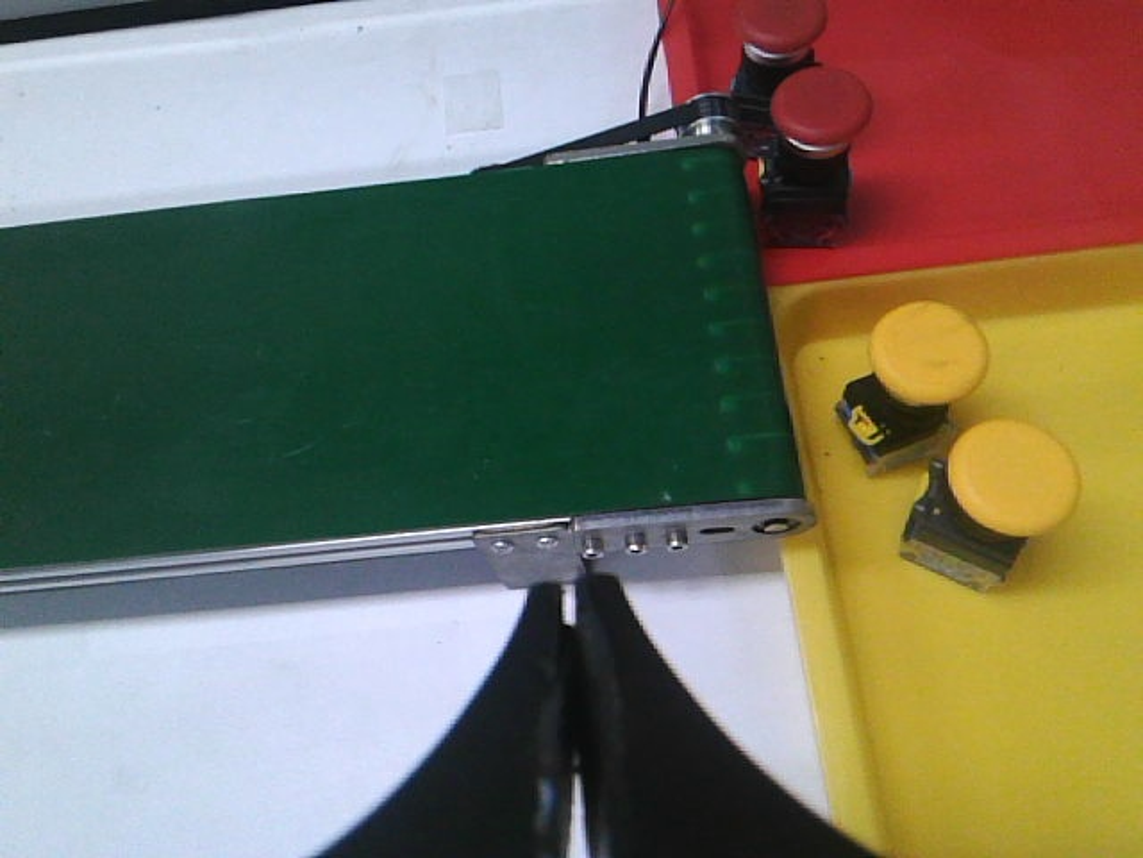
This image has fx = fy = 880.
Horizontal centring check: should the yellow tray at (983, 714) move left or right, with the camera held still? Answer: Left.
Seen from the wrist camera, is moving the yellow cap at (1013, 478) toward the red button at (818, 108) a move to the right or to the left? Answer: Left.
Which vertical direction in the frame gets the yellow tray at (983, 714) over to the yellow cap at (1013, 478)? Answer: Up.
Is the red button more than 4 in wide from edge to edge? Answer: No.
